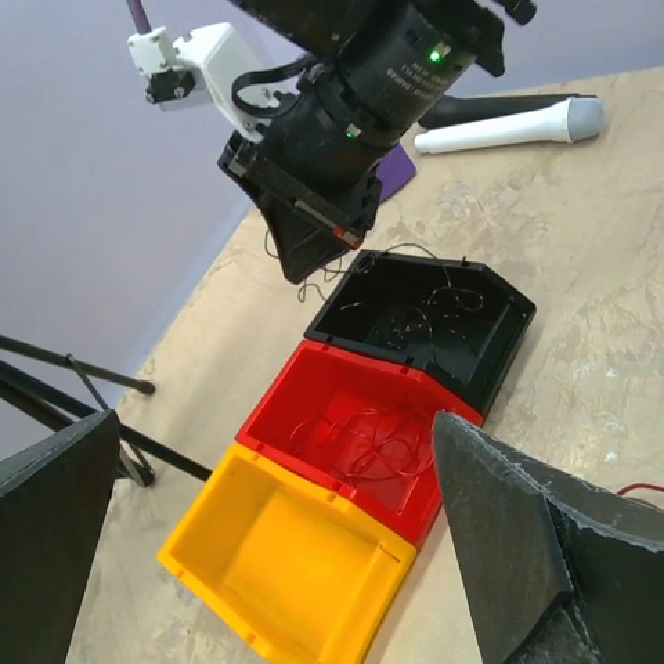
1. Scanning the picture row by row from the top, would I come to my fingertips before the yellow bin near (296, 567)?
yes
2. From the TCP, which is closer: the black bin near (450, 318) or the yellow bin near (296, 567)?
the yellow bin
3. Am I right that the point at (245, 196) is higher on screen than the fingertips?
yes
